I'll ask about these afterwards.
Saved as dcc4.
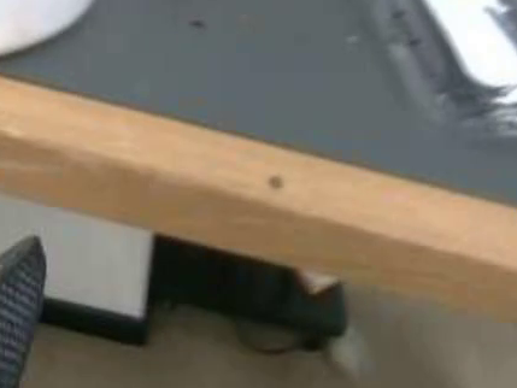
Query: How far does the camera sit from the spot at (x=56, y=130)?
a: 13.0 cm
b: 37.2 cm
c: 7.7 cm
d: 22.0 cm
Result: d
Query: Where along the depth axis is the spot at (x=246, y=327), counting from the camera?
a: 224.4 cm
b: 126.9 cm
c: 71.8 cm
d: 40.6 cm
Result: b
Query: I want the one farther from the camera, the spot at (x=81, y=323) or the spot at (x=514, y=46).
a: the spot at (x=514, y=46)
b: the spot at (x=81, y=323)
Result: b
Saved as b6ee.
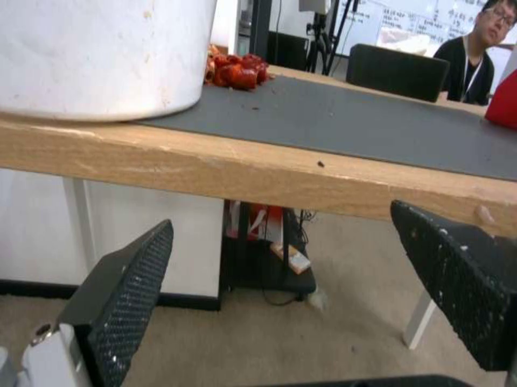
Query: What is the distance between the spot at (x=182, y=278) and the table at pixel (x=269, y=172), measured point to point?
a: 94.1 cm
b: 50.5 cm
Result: a
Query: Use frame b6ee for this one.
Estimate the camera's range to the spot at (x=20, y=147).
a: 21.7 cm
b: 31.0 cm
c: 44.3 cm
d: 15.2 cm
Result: d
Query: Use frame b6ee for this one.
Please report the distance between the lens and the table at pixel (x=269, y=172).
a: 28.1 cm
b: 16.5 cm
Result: b
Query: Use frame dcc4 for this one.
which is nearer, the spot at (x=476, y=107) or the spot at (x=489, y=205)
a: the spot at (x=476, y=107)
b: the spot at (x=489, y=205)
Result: b
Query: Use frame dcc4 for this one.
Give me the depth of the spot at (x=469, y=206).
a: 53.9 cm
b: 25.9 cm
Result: b
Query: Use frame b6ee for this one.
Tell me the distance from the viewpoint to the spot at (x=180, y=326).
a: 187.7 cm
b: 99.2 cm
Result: b
